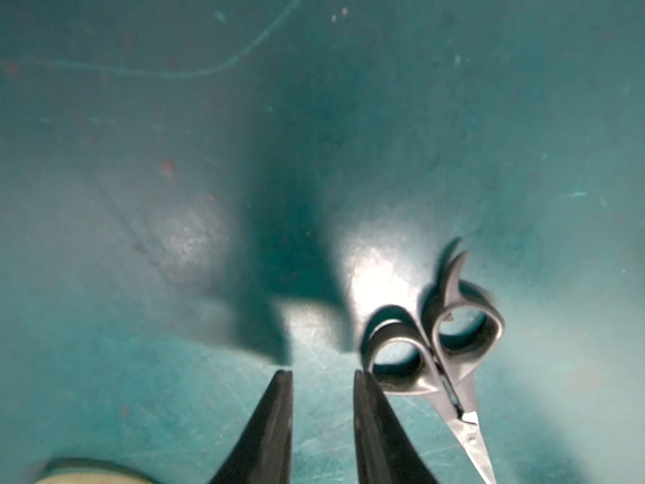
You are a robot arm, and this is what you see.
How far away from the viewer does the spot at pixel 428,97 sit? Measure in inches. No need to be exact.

3 inches

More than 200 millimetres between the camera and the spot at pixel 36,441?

no

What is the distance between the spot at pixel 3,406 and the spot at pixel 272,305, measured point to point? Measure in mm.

104 millimetres

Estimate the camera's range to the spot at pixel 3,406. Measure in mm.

99 millimetres

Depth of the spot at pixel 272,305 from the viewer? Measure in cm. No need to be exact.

9 centimetres

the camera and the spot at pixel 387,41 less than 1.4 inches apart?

no

